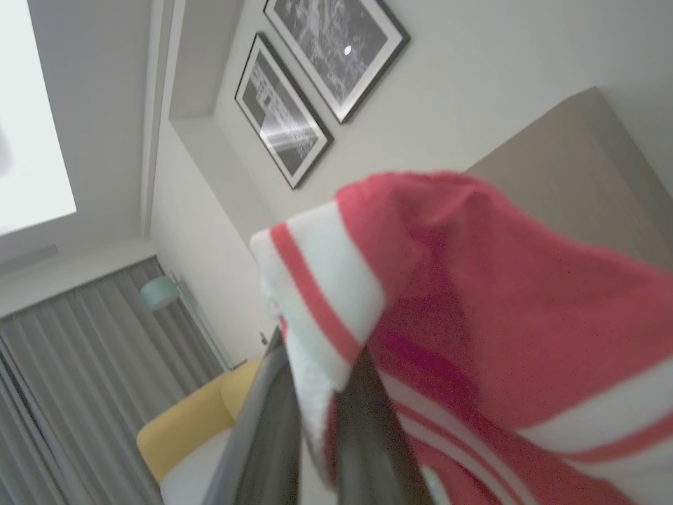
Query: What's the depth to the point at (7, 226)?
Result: I'd estimate 223.7 cm.
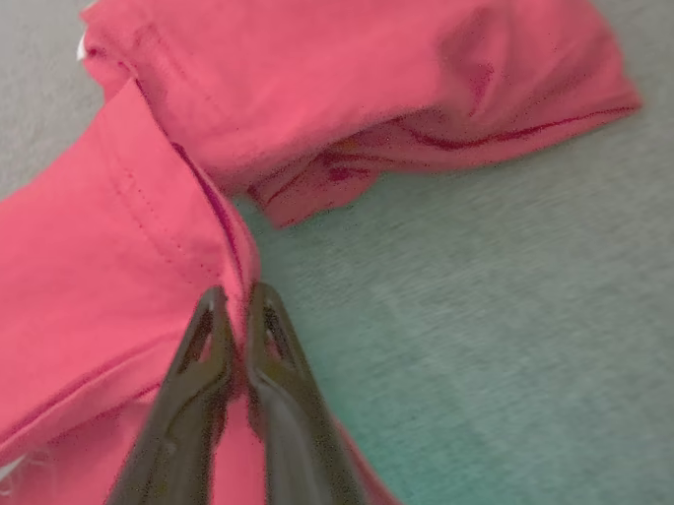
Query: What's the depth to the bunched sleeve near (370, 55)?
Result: I'd estimate 13.4 cm.
